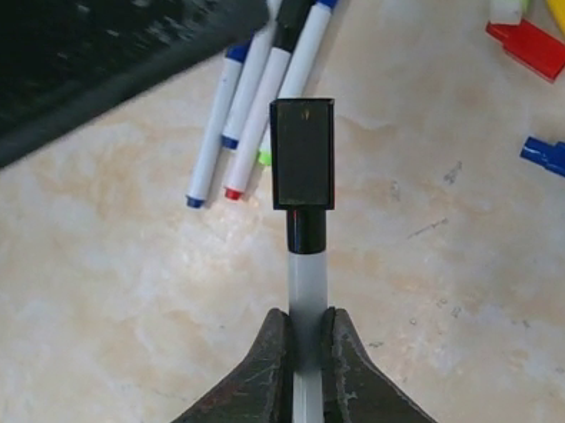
<question>How far off is the spot at pixel (241, 147) from whoever took this picture? Use centimetres. No need to be exact. Answer in a sentence.</question>
<answer>I'd estimate 29 cm.</answer>
<question>I need to know which is nearer the camera, the spot at pixel (524, 135) or the spot at pixel (6, 400). Tell me briefly.</question>
<answer>Going with the spot at pixel (524, 135).</answer>
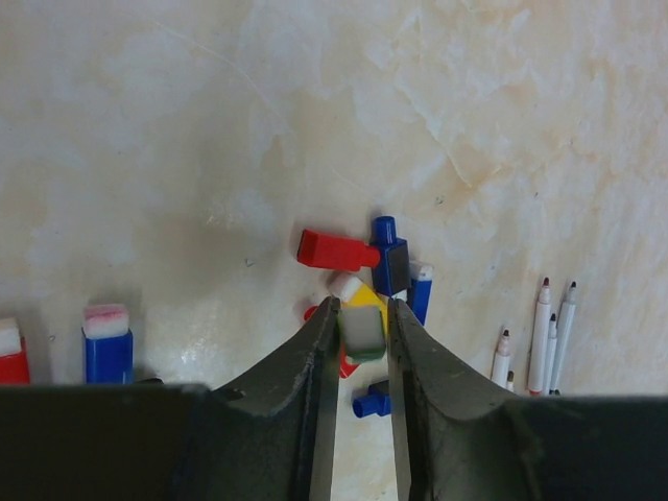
<question>How far off is the spot at pixel (596, 378) from whoever took this picture? Use centimetres. No need to be exact. Answer in a sentence.</question>
<answer>I'd estimate 39 cm.</answer>
<question>I need to know which is nearer the camera, the spot at pixel (308, 282) or the spot at pixel (614, 218). Tell me briefly.</question>
<answer>Going with the spot at pixel (308, 282).</answer>
